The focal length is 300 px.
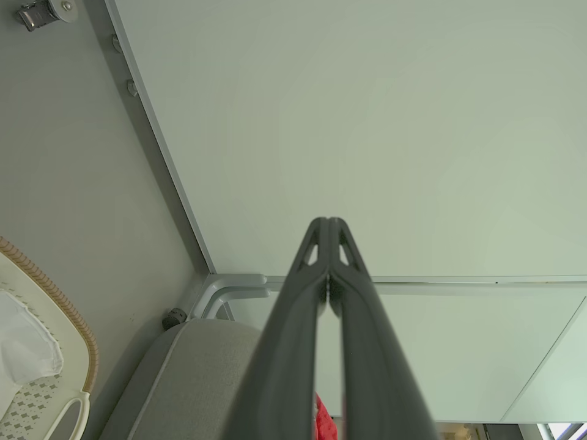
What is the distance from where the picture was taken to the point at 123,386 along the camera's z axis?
684mm

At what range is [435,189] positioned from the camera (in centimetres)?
66.7

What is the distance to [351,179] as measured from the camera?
0.693 meters

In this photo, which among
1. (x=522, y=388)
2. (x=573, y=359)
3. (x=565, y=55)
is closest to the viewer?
(x=565, y=55)

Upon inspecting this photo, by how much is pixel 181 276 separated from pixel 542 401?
4.965 ft

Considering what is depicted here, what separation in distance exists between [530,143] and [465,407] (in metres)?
1.240

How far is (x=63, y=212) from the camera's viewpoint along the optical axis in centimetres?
55.3

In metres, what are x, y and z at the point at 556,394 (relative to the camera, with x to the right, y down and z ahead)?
(1.070, 0.717, 1.093)

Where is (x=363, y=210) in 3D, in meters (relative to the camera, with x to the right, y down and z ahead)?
(0.179, -0.025, 0.738)

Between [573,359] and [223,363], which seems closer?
[223,363]

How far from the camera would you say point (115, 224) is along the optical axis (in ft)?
2.212

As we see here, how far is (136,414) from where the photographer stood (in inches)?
23.72

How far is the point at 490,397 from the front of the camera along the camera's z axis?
3.841 feet

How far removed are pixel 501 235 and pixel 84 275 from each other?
93.4cm

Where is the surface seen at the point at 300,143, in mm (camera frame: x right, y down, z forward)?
(18, -171, 659)

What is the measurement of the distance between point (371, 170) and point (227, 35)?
15.84 inches

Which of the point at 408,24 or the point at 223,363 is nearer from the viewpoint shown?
the point at 408,24

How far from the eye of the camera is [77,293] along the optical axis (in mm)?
582

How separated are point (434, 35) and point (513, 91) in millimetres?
190

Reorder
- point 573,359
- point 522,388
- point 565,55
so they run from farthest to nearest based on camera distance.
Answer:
point 522,388, point 573,359, point 565,55

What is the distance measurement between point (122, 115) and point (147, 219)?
0.249 meters

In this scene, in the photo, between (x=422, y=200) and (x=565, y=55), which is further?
(x=422, y=200)

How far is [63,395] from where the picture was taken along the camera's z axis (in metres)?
0.426
